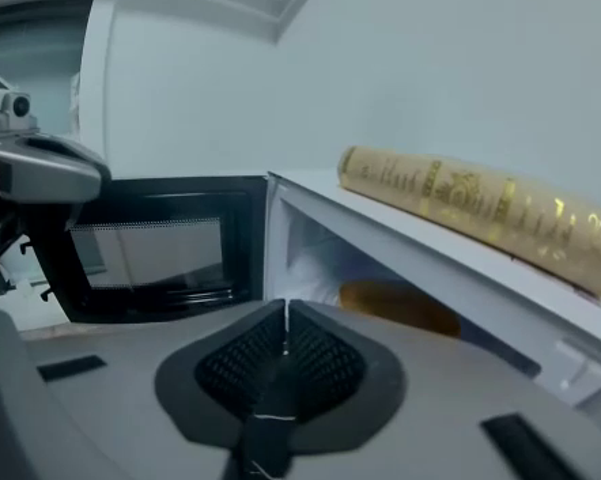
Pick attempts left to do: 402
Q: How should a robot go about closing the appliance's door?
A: Push the door gently toward the opening, after checking that nothing is in its way.
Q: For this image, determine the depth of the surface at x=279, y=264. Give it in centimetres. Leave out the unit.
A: 31.5
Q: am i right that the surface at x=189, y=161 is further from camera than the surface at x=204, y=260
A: Yes
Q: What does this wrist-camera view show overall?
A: A gripper with dark, textured fingers points toward a white microwave-like appliance whose black door hangs open. A brownish rounded object is inside, and a cream and gold book-like object lies on top. Part of another robotic device is visible at the left edge, against pale walls.
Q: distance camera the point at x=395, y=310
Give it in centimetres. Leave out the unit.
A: 29.3
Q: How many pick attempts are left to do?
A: 402 pick attempts
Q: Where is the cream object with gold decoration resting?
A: On top of the white appliance
